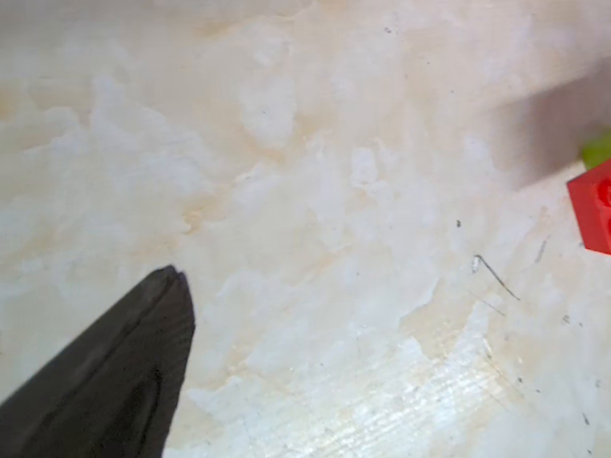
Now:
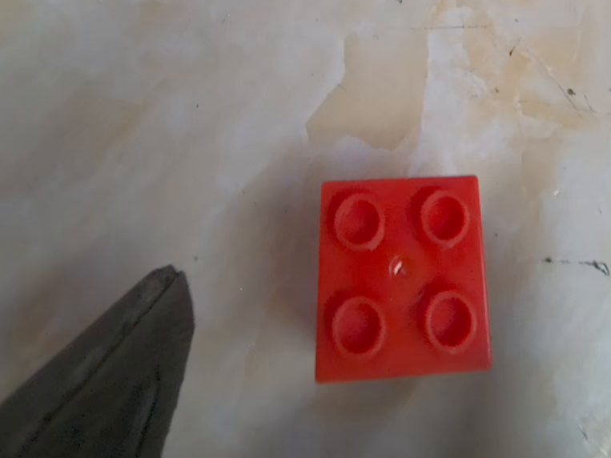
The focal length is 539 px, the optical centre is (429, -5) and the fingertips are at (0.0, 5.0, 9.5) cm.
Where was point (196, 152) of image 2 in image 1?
[346, 301]
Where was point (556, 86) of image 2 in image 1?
[516, 372]
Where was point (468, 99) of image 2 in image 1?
[475, 353]
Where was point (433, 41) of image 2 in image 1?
[476, 307]
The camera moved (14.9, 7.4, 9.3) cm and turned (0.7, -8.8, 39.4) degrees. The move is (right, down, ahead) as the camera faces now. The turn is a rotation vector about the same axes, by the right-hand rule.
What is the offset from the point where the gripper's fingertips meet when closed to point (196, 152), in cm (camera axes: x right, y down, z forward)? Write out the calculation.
In image 1: (346, 301)
Lens distortion: small
With the camera's turn undone = (346, 301) rotated by (-0.7, 8.8, -39.4) degrees = (643, 270)
Parallax in x = 643 − 196 = 447 px
Pixels from centre = 643 − 429 = 214 px
Depth = (focal length × move right − pixels from centre × move ahead) / parallax = (539 × 14.9 − 214 × 9.3) / 447 = (8031.1 − 1990.2) / 447 = 6040.9 / 447 = 13.5 cm
Right of the camera ≈ -5.8 cm
Down from the camera ≈ 3.7 cm
Offset = (right, down, depth) − fingertips = (-5.8, 3.7, 13.5) − (0.0, 5.0, 9.5) = (-5.8, -1.3, 4.0) cm
Is that point where the fingertips would close? no
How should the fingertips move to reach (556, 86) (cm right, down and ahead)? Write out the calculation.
In image 1: (516, 372)
Lens distortion: small, but non-square pixels can throw off triangulation
Depth ≈ 16.0 cm
Right of the camera ≈ 3.8 cm
Down from the camera ≈ 2.5 cm
Offset = (right, down, depth) − fingertips = (3.8, 2.5, 16.0) − (0.0, 5.0, 9.5) = (3.8, -2.5, 6.5) cm
Is that point where the fingertips would close? no
